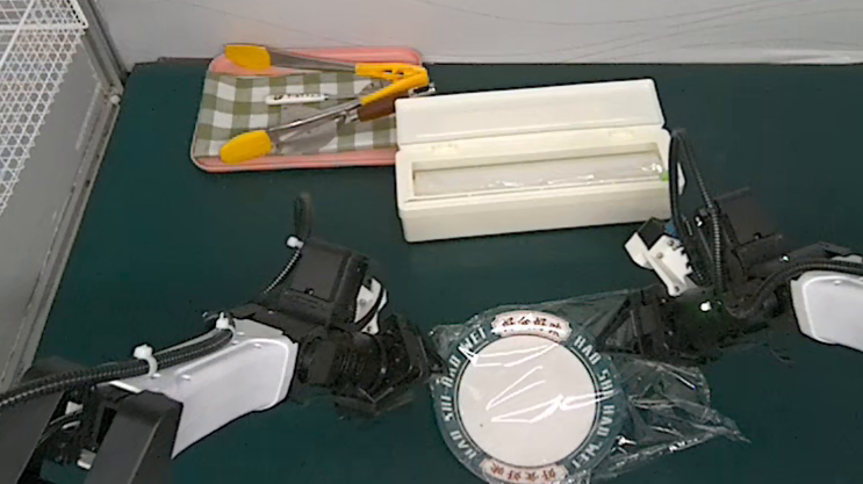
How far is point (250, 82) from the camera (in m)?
1.195
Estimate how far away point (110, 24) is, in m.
1.191
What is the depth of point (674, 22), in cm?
121.8
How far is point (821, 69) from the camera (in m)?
1.252
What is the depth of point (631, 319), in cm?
83.6
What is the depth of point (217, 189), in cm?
109.0
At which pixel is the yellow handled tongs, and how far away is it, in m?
(378, 88), 1.164 m
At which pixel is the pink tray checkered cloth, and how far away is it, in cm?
(301, 112), 116.3 cm
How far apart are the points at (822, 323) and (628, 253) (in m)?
0.264
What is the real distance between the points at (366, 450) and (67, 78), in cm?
46.4
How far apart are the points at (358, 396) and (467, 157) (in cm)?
34.1
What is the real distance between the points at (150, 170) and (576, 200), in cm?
55.6
